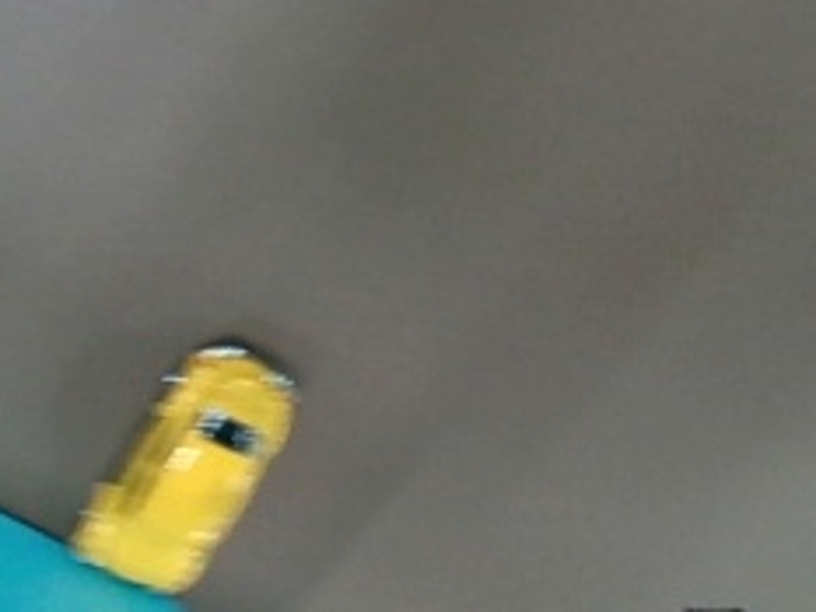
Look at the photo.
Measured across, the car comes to 4.8 cm.
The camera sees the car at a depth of 50.6 cm.
